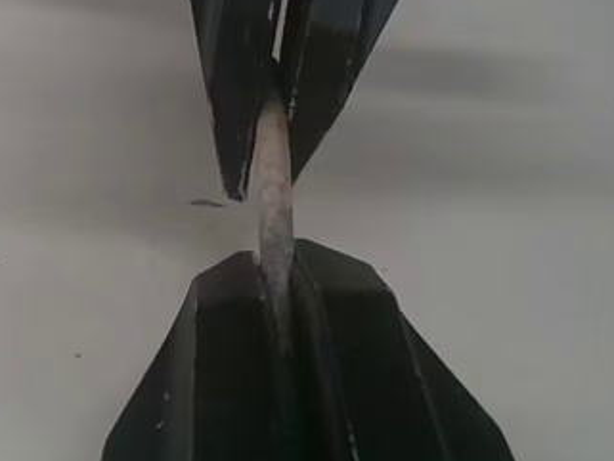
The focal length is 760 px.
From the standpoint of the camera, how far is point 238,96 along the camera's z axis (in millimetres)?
104

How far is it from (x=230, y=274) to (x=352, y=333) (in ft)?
0.053

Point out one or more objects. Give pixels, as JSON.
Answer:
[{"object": "lace", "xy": [268, 175]}]

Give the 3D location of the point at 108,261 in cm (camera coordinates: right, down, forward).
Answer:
(-3.4, 0.5, 12.7)

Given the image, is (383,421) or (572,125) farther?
(572,125)

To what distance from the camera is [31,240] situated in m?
0.127

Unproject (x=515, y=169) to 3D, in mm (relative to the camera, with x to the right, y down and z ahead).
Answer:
(40, -12, 154)

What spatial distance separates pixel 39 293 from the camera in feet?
0.400

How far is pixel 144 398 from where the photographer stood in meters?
0.070

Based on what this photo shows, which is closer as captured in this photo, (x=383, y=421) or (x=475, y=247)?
(x=383, y=421)

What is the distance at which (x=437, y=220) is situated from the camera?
14.1cm

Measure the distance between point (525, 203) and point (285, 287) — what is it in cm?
7.8

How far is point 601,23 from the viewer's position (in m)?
0.186

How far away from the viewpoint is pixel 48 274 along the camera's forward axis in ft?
0.406

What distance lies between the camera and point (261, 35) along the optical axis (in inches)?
4.00

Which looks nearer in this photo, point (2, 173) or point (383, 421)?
point (383, 421)

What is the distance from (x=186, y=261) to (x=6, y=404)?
1.45 inches
